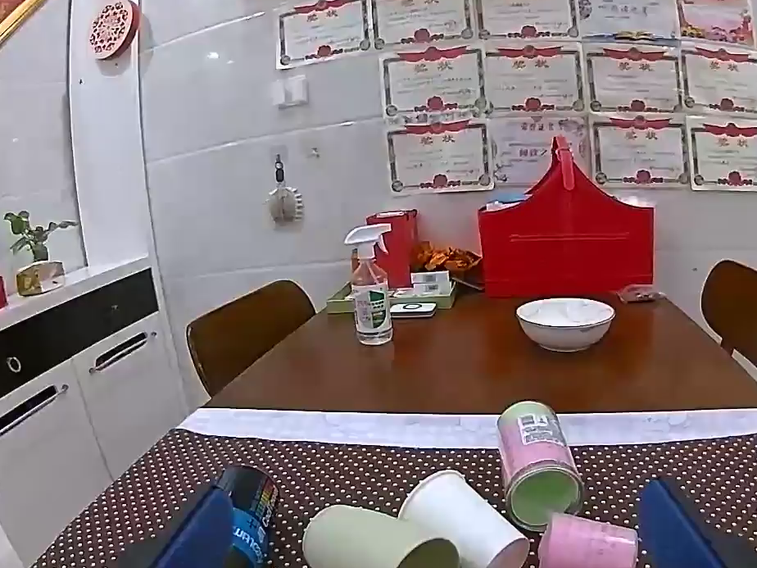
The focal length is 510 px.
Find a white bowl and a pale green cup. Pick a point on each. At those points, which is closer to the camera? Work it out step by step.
White bowl: at (566, 333), depth: about 79.4 cm
Pale green cup: at (384, 565), depth: about 30.4 cm
Compare the depths: 30.4 < 79.4
Closer to the camera: pale green cup
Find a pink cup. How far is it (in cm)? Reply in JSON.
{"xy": [585, 558], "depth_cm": 32.1}
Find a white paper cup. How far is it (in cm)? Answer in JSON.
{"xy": [443, 502], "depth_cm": 38.0}
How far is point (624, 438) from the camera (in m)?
0.555
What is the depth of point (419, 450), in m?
0.577
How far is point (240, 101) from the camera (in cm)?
132.1
